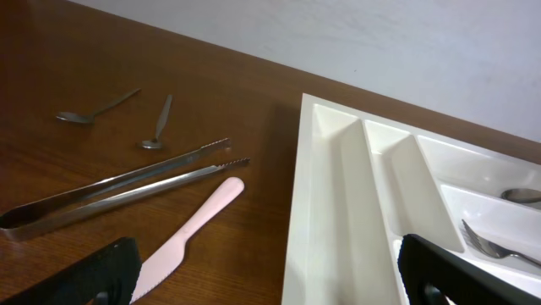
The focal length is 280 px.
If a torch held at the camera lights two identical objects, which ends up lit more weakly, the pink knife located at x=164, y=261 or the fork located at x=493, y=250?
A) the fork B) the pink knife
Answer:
A
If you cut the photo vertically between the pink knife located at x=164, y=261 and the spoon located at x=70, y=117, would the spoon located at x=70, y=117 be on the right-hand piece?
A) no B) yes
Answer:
A
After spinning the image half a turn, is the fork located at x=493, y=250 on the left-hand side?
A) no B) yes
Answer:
B
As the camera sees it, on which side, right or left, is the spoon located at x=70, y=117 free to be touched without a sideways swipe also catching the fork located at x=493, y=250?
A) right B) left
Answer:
B
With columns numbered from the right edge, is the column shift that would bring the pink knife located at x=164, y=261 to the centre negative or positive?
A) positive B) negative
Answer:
B
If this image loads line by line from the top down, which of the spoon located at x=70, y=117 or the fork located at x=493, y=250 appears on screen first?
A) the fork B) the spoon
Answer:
B
